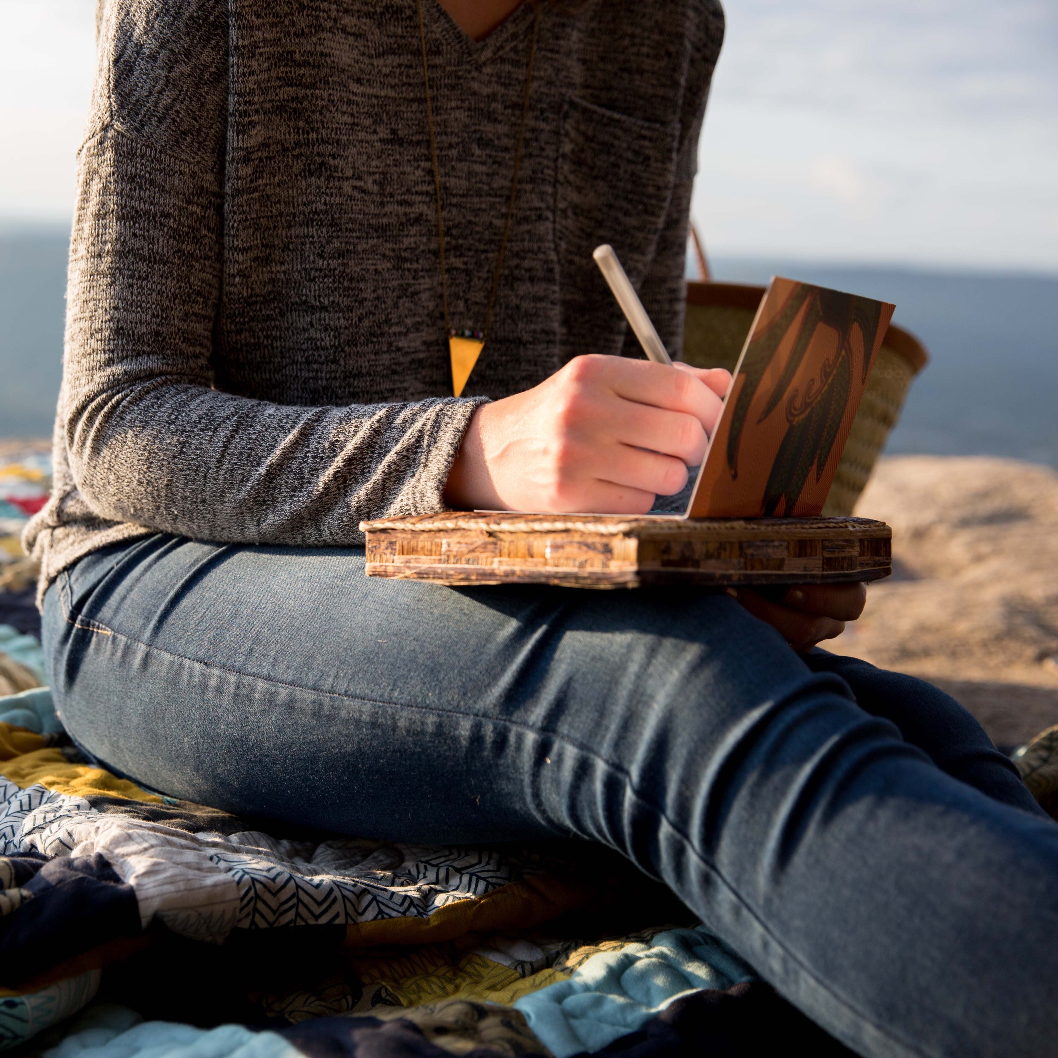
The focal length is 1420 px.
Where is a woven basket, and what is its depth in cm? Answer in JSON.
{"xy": [876, 405], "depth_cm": 108.1}
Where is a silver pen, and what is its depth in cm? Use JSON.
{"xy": [631, 305], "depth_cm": 65.3}
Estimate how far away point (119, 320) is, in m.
0.704
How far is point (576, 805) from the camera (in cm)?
58.1
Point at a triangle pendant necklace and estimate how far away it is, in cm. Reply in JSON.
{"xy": [463, 359], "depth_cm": 84.2}
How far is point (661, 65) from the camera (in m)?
0.916
